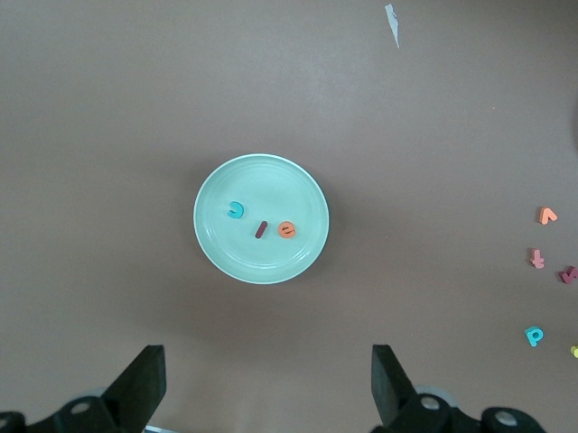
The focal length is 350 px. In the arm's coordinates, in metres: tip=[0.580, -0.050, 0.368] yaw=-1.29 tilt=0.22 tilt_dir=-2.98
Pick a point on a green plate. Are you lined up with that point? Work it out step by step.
Green plate: pixel (275, 191)
Going straight down, the gripper lands at: (290, 187)
Error right in the image ≈ -0.021 m
Error up in the image ≈ -0.005 m
Image right, in the arm's axes = (cos(yaw), sin(yaw)) = (cos(-1.29), sin(-1.29)) = (0.277, -0.961)
Image up, in the arm's axes = (-sin(yaw), cos(yaw)) = (0.961, 0.277)
Move = error right × image right + error up × image up = -0.021 × (0.277, -0.961) + (-0.005) × (0.961, 0.277) = (-0.011, 0.019) m
Goal = tip + move = (0.580, -0.050) + (-0.011, 0.019) = (0.569, -0.031) m
Length of the move = √((-0.011)² + 0.019²) = 0.022 m
Lined up (within 0.02 m)? 0.022 ≥ 0.02, so no
